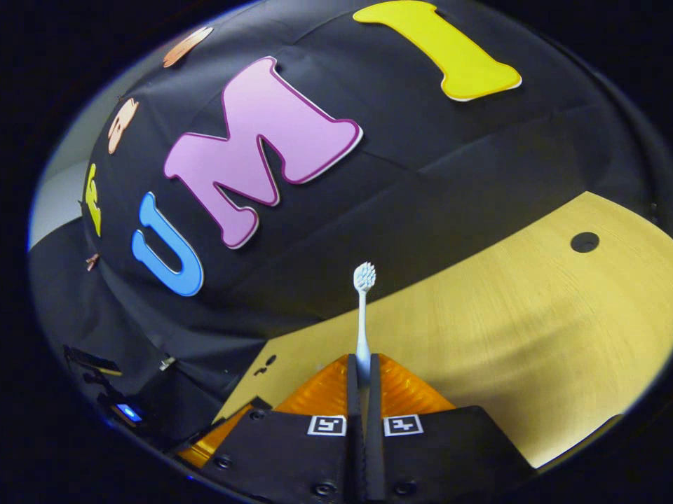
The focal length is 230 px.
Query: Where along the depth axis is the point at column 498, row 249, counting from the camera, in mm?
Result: roughly 361 mm
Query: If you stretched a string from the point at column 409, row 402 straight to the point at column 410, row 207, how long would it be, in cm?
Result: roughly 34 cm
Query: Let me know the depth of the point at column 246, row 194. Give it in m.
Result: roughly 0.38 m
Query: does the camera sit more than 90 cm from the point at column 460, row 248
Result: no
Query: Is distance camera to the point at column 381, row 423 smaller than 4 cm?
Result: no
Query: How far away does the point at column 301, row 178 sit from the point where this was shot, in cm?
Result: roughly 35 cm
